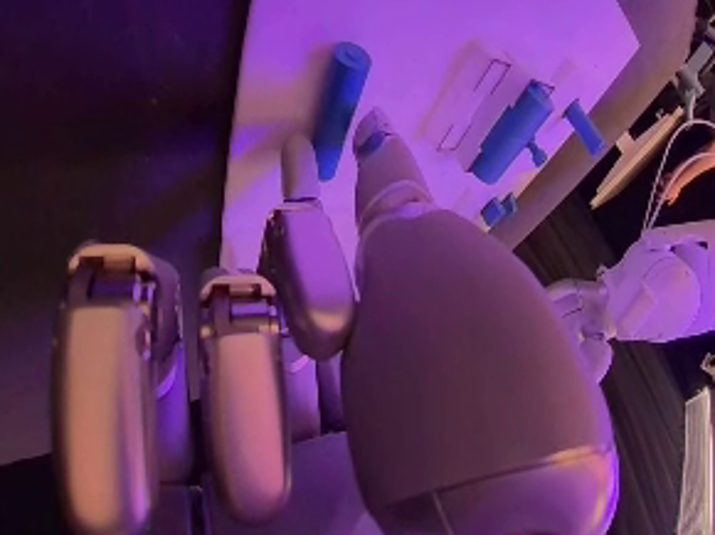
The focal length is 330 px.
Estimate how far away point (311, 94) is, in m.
0.13
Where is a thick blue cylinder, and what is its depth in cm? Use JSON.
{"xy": [516, 126], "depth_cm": 18.5}
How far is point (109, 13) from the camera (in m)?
0.07
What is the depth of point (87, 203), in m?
0.10
